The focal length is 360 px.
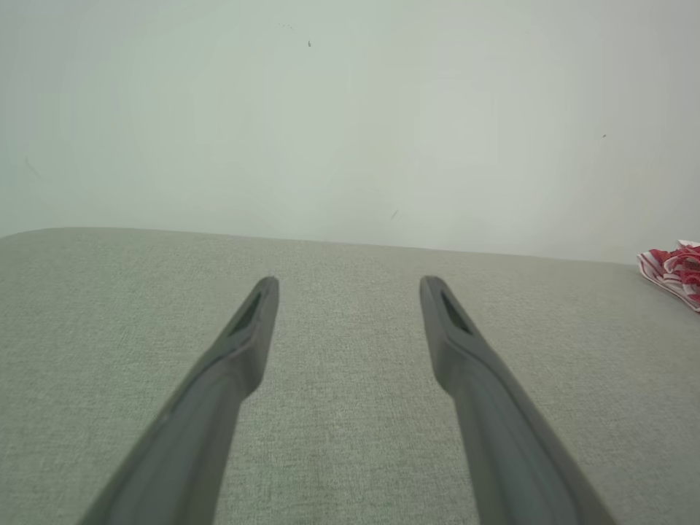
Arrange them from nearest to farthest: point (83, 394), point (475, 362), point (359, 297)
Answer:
point (475, 362) → point (83, 394) → point (359, 297)

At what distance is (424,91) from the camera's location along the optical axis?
0.546 m

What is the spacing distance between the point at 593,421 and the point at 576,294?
0.717 ft

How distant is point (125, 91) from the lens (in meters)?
0.481

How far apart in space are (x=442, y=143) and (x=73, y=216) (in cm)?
60.7

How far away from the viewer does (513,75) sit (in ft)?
1.823

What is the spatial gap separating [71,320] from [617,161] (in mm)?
839

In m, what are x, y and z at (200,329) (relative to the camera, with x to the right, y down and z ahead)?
(-0.112, 0.051, 0.266)

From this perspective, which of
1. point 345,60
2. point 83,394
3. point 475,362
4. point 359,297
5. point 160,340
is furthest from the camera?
point 345,60

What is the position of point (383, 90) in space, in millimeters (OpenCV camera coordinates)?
(52, -264, 536)

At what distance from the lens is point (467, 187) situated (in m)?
0.630

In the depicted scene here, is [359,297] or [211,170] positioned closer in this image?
[359,297]

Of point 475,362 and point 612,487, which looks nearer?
point 475,362

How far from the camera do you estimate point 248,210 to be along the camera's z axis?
58.5cm

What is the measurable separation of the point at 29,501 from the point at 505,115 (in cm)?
68.7

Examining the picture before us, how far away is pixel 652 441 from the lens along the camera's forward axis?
0.793 ft

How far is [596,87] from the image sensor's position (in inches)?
23.00

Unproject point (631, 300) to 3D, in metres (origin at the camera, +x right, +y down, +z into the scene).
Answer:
(0.349, 0.048, 0.440)

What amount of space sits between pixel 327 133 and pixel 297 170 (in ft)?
0.247

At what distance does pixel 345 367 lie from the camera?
0.254 metres

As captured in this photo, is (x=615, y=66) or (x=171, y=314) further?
(x=615, y=66)

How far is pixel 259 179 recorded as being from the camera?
1.854 feet

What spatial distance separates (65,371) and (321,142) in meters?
0.446
